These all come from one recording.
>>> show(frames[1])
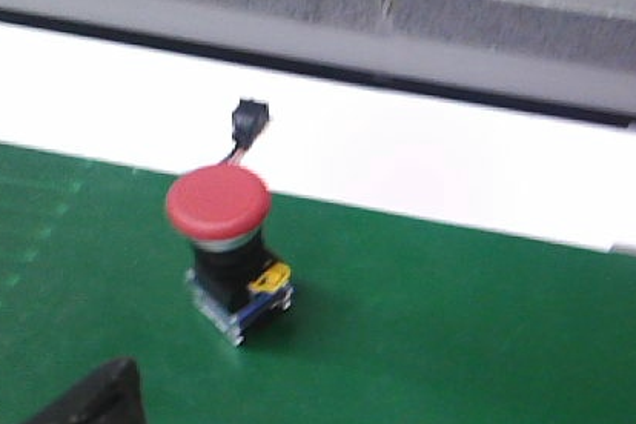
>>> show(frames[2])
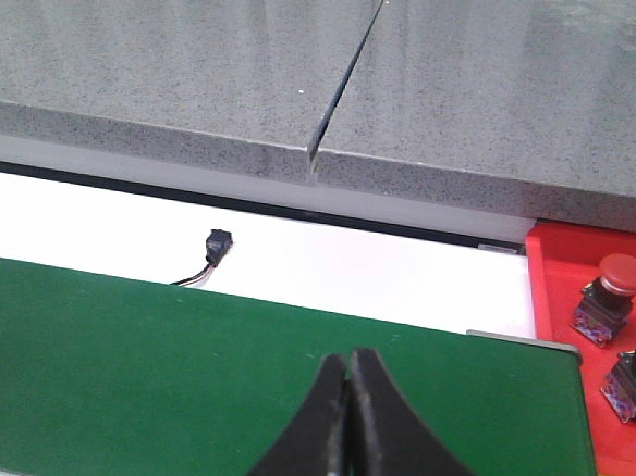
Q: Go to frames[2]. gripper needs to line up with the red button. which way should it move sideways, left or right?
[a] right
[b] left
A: [a]
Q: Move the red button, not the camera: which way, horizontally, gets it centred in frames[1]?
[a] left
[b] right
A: [b]
